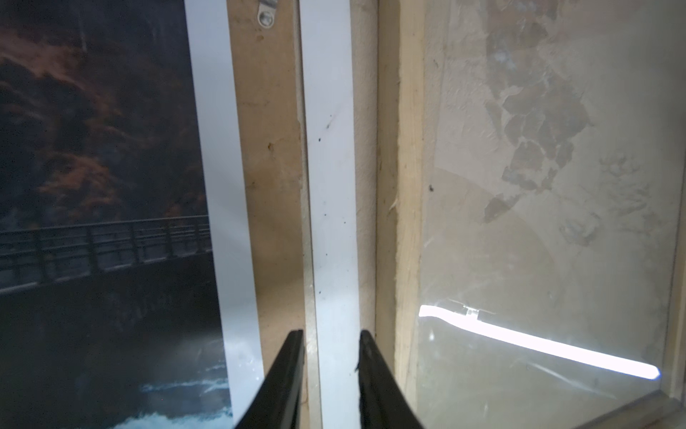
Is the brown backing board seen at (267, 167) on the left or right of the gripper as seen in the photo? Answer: Left
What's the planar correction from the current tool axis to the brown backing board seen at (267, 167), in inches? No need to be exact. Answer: 1 in to the left / 2 in up
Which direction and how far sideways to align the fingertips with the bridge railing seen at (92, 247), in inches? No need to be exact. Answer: 4 in to the left
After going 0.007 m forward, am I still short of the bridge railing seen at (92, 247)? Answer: Yes
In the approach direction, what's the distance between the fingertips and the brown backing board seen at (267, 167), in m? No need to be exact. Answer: 0.05 m
